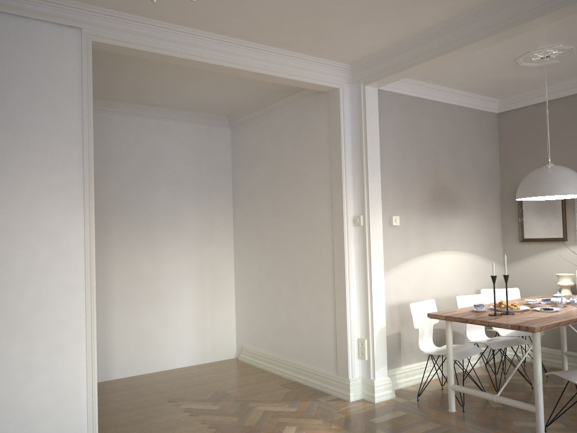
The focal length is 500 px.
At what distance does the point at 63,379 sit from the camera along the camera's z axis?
2.93m

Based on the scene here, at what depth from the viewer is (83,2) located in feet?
9.75

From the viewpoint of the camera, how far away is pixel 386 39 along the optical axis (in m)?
3.66

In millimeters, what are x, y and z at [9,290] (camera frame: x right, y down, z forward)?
(-1557, 367, 2791)

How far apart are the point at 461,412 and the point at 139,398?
268cm

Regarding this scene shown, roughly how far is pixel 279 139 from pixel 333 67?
1.10 m

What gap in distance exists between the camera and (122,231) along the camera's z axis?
5108 millimetres

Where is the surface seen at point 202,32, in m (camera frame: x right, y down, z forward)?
(-0.59, -1.31, 3.42)

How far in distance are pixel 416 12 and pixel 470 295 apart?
299 cm

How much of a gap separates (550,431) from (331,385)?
1.69 metres

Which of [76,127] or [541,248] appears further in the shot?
[541,248]

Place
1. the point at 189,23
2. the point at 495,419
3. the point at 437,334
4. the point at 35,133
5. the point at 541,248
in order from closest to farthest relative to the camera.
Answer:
the point at 35,133 → the point at 189,23 → the point at 495,419 → the point at 437,334 → the point at 541,248

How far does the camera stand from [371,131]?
4.20 metres

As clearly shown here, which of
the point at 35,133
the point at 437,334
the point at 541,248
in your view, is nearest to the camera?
the point at 35,133

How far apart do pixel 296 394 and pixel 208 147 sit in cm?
288

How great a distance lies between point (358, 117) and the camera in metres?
4.25

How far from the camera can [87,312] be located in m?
3.00

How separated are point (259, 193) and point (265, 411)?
2301 mm

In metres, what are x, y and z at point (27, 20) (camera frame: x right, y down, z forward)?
(-1.52, -1.18, 2.90)

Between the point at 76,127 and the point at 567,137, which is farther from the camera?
the point at 567,137

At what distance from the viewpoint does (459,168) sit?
509 centimetres

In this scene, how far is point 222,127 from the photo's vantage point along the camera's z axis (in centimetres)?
580

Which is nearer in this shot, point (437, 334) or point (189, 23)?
point (189, 23)
